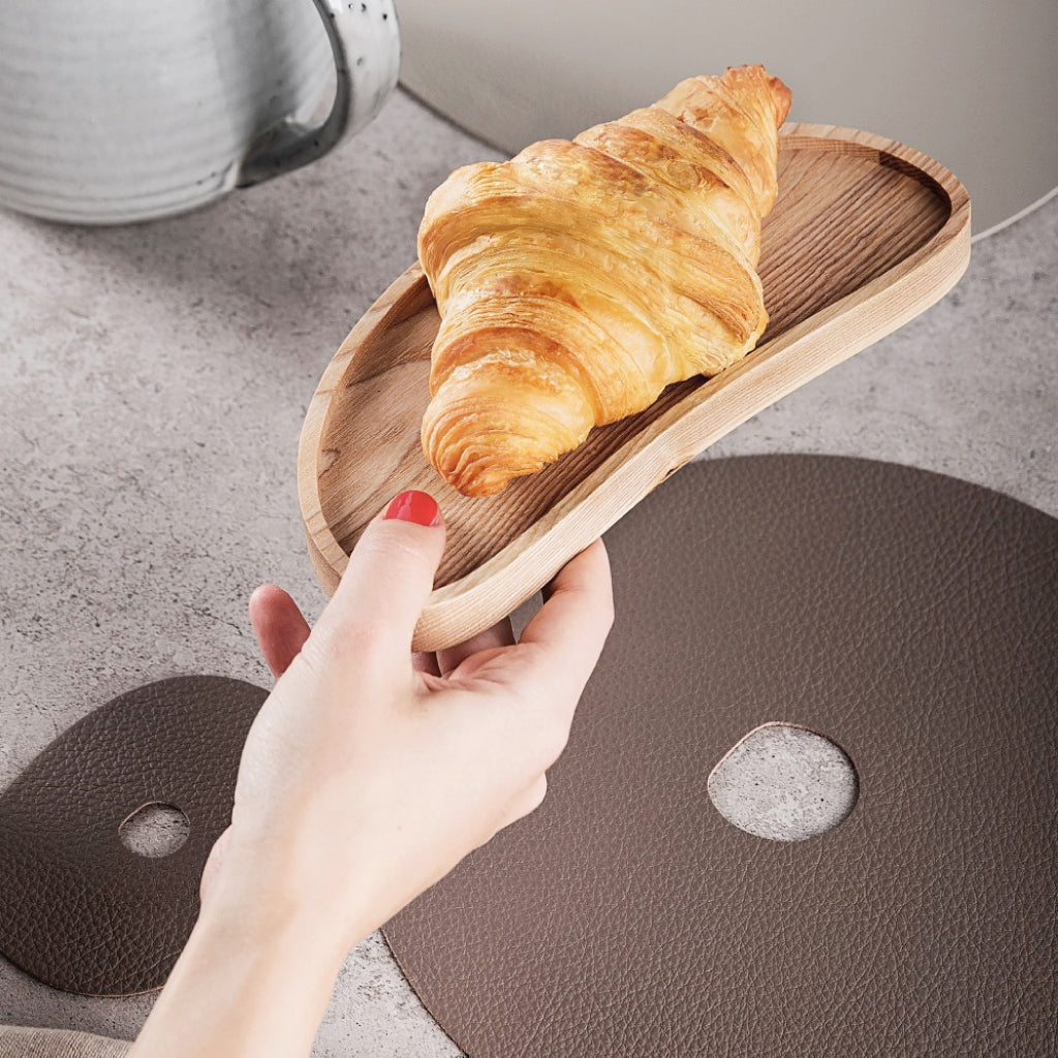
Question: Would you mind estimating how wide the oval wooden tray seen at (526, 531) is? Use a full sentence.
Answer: The width of the oval wooden tray seen at (526, 531) is 10.9 cm.

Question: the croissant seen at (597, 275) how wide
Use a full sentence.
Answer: The real width of the croissant seen at (597, 275) is roughly 9.9 cm.

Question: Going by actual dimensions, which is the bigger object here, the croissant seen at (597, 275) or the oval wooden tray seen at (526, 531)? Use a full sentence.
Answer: Measured along its longest side, the larger of the croissant seen at (597, 275) and the oval wooden tray seen at (526, 531) is the oval wooden tray.

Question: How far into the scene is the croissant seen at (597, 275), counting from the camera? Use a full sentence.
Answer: The camera is separated from the croissant seen at (597, 275) by 54.8 cm.

